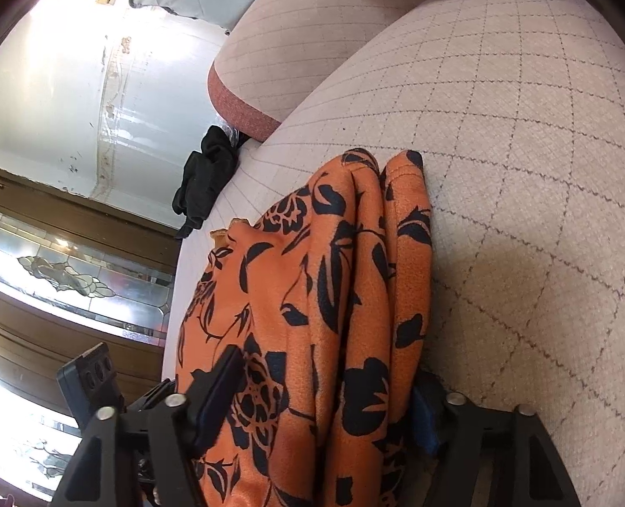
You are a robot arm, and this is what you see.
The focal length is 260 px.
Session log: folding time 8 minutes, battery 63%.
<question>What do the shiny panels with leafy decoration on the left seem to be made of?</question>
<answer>They seem to be made of glass, set in brown frames.</answer>
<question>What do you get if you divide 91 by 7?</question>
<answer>Dividing 91 by 7 gives 13.</answer>
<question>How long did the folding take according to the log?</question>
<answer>8 minutes</answer>
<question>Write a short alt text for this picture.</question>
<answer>A gripper's black fingers around a patterned piece of fabric on a quilted surface.</answer>
<question>camera to the garment @ (316, 319) distance pls</question>
<answer>Roughly 8.7 centimeters</answer>
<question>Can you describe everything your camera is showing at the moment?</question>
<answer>An orange cloth with a dark floral pattern is bunched up between black gripper fingers, on a pale pinkish surface with quilted stitching. A crumpled black cloth lies further back, near a whitish, scuffed wall. On the left there are brown-framed panels with decorative glass.</answer>
